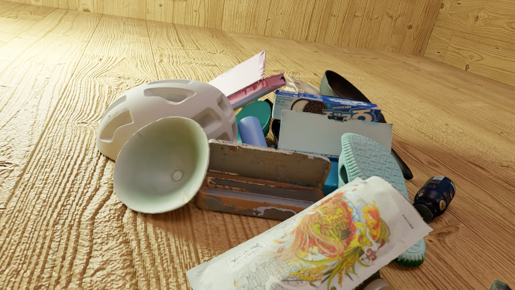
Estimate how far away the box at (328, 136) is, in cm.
74.2
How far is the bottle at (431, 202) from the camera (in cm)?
69.0
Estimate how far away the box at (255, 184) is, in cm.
61.5
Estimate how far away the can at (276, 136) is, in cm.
83.5
